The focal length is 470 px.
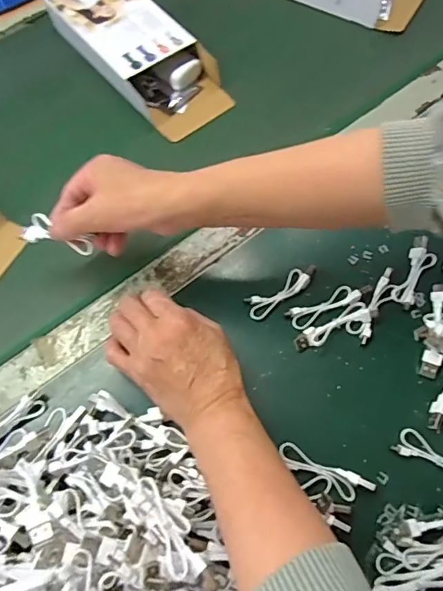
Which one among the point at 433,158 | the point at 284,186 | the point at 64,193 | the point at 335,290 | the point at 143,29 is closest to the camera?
the point at 433,158

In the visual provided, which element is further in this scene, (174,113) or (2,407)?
(174,113)

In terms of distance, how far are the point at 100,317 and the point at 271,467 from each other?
0.212 m

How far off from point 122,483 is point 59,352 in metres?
0.148

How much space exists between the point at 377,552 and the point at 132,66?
50.5cm

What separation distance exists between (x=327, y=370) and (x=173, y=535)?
181 millimetres

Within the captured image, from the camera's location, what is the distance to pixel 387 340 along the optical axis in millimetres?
417

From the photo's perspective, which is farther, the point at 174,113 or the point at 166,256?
the point at 174,113

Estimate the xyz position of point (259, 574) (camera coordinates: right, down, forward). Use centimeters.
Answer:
(2.0, 14.9, 26.7)

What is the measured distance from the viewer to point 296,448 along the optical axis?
0.383m

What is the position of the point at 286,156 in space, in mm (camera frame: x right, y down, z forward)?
(46, -99, 324)

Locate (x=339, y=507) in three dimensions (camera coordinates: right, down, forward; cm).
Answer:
(8.8, 15.6, 36.4)

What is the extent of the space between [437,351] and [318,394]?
107 mm

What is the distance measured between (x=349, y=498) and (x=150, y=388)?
175mm

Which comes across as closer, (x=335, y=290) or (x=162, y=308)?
(x=162, y=308)

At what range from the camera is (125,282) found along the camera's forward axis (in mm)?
452

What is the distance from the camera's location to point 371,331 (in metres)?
0.414

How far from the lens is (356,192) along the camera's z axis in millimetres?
320

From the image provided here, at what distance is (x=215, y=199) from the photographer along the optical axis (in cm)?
32.9

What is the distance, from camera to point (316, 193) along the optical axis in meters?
0.324

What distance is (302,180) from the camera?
0.322 meters

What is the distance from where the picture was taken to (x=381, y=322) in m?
0.422

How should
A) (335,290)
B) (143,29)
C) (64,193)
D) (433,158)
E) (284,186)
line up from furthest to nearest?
(143,29)
(335,290)
(64,193)
(284,186)
(433,158)
